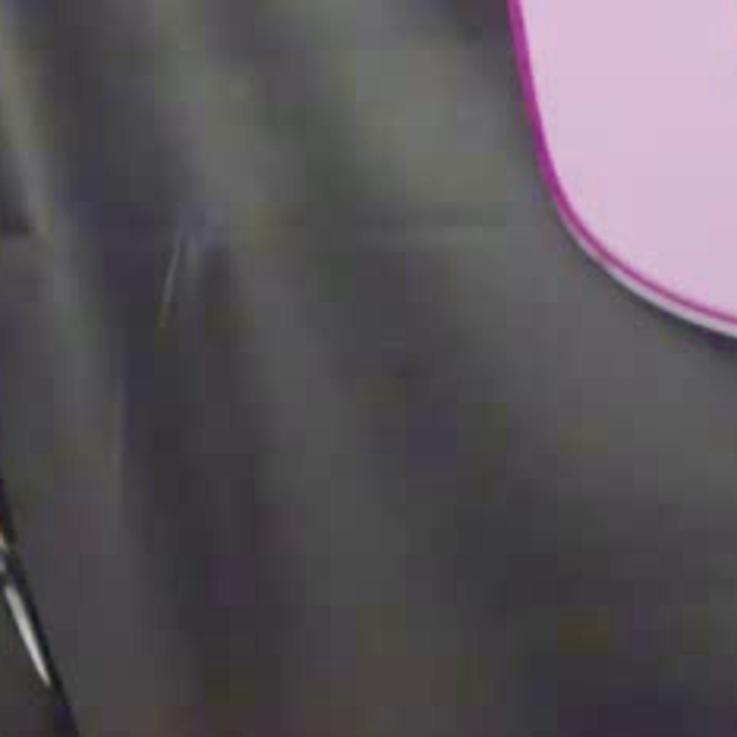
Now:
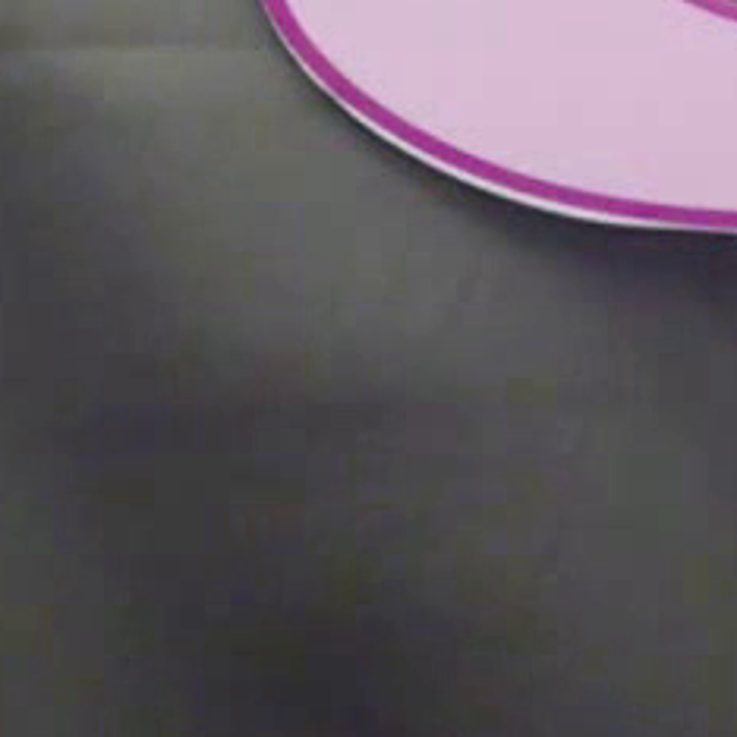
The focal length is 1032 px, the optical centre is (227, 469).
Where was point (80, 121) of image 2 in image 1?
[446, 282]
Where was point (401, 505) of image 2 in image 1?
[659, 535]
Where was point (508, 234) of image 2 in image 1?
[728, 354]
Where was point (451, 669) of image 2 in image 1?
[694, 651]
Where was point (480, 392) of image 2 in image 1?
[709, 459]
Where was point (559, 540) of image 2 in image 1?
out of view
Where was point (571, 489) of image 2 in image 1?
out of view
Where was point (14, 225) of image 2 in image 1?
[406, 349]
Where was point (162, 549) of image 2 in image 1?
[502, 562]
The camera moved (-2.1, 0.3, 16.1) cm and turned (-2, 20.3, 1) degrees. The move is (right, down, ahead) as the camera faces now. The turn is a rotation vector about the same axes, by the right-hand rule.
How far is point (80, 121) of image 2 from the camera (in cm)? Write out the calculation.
Same point in image 1: (446, 282)
Lens distortion: too large to triangulate
Depth by eye ≈ 26.6 cm
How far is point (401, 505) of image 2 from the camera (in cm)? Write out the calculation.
Same point in image 1: (659, 535)
Lens distortion: too large to triangulate
Depth by eye ≈ 30.5 cm
